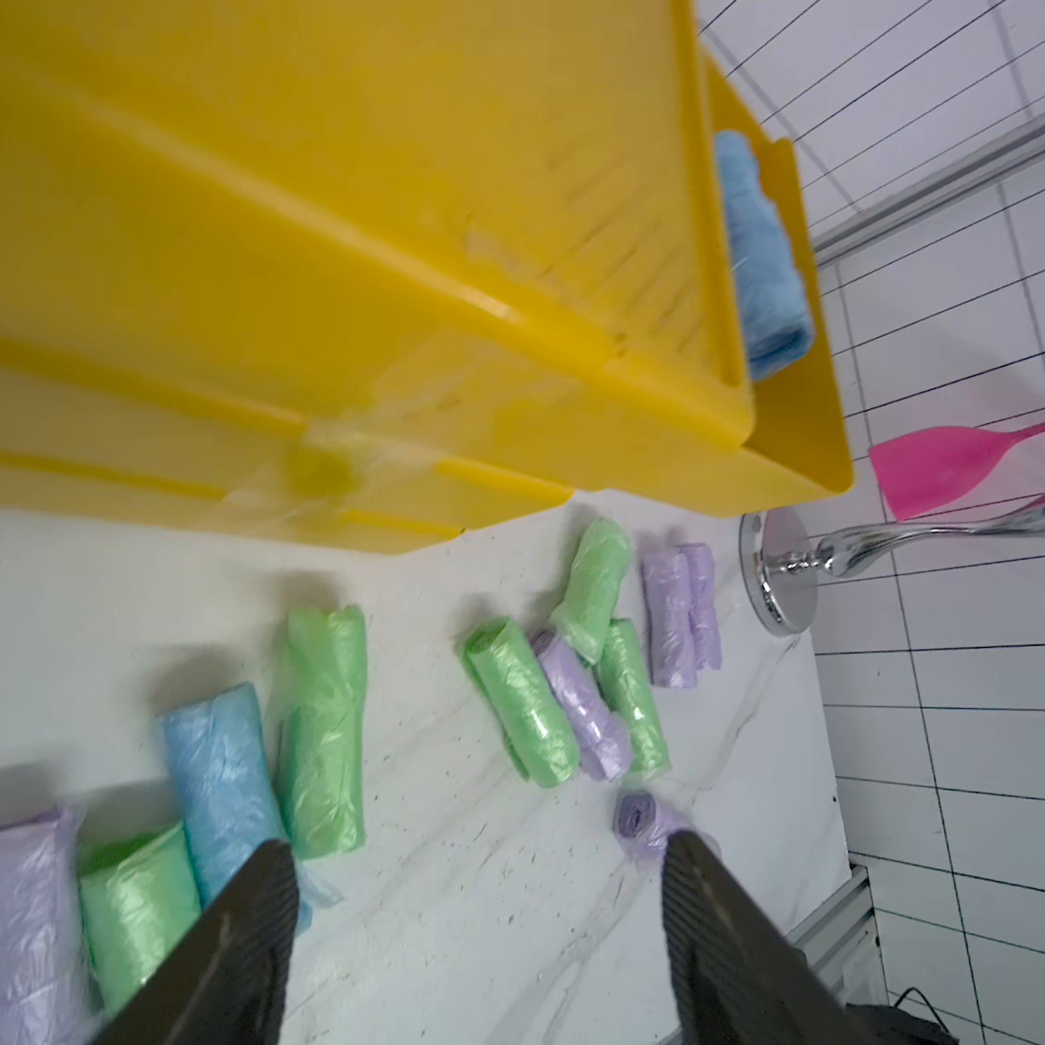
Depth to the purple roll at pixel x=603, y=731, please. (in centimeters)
40.6 cm
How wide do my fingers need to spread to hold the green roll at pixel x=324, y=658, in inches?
1.4 in
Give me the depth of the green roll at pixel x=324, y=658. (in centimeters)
28.2 cm
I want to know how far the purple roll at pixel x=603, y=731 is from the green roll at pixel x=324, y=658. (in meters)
0.217 m
